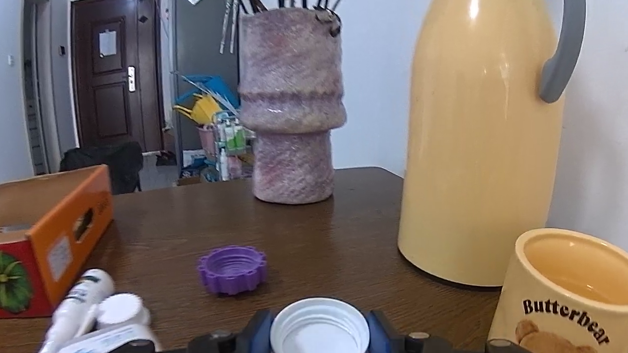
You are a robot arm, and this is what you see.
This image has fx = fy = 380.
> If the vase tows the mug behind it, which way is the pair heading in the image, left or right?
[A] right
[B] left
[B] left
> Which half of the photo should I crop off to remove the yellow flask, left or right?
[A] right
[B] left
[A] right
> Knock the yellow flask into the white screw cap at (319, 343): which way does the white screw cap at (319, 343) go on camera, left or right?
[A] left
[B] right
[A] left
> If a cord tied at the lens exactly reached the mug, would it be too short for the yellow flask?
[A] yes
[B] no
[A] yes
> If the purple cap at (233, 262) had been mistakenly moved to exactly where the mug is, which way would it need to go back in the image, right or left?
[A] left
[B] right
[A] left
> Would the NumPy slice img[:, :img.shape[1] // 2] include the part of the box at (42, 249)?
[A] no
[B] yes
[B] yes
